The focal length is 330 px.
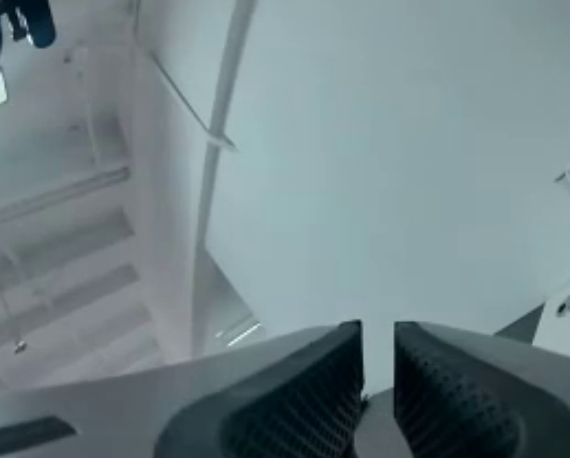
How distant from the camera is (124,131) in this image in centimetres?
254.9

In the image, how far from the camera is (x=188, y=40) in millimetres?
1342

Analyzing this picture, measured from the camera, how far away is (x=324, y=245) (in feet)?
4.10

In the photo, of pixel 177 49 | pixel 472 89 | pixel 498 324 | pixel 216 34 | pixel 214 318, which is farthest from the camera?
pixel 214 318

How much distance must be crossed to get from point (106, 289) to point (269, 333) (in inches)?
111.91

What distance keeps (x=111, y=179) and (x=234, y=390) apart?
316.4 centimetres

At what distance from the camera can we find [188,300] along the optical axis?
2907mm

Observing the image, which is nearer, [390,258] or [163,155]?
[390,258]

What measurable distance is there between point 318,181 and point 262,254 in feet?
2.10

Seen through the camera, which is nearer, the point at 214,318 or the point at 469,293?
the point at 469,293

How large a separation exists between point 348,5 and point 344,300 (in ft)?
3.39

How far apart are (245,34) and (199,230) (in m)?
1.24

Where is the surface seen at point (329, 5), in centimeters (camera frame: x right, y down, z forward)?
(9.5, -61.4, 79.2)

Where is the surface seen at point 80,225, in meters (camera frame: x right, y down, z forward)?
(-1.997, 0.028, 3.226)

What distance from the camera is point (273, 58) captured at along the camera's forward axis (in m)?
1.05

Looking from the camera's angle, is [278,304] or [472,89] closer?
[472,89]

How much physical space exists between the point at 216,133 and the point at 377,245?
2.895ft

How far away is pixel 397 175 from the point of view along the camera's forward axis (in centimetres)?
86.0

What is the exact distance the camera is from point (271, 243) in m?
1.55

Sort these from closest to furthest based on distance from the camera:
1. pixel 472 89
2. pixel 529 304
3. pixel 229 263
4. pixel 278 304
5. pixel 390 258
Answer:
1. pixel 472 89
2. pixel 529 304
3. pixel 390 258
4. pixel 278 304
5. pixel 229 263

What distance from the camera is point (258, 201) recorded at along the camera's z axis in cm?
149.2

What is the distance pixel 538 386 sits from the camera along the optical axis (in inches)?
2.31

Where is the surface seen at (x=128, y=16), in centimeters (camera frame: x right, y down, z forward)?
(-98.6, -117.1, 171.5)
